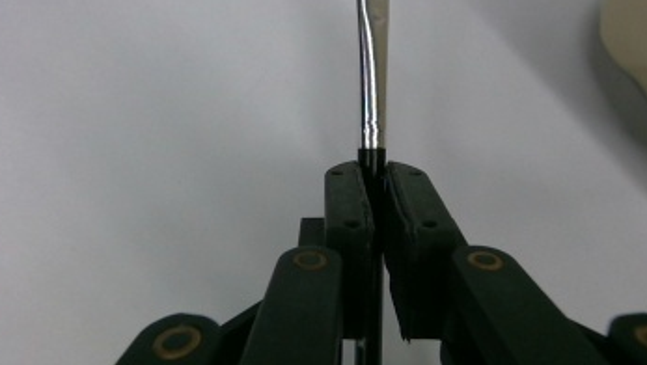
Measured point to point, the point at (247, 187) and the slim brush @ (371, 60) are 66 mm apart.
The estimated depth of the point at (151, 123) from the camera is 138 mm.
Of the slim brush @ (371, 60) and the point at (81, 166), the camera is farther from the point at (81, 166).
The point at (273, 222) has a depth from the camera of 135 mm.
Comparing the point at (247, 187) with the point at (358, 183), the nearer to the camera is the point at (358, 183).
Seen from the camera, the point at (84, 345) lies at a depth of 135 mm.
